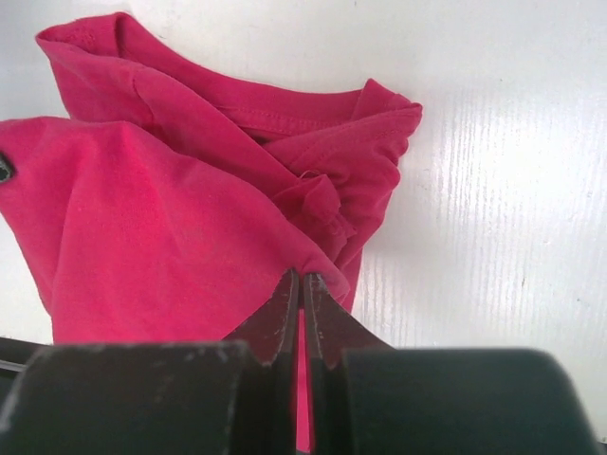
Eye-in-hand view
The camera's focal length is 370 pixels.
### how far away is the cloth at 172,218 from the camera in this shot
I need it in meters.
0.162 m or so.

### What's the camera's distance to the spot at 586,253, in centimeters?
It's roughly 18.9 cm from the lens.

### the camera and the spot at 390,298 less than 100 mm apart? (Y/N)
N

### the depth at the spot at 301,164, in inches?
I'd estimate 7.8 in.

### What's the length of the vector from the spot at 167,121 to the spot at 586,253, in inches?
approx 9.1 in

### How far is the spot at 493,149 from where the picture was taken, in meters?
About 0.190 m from the camera.

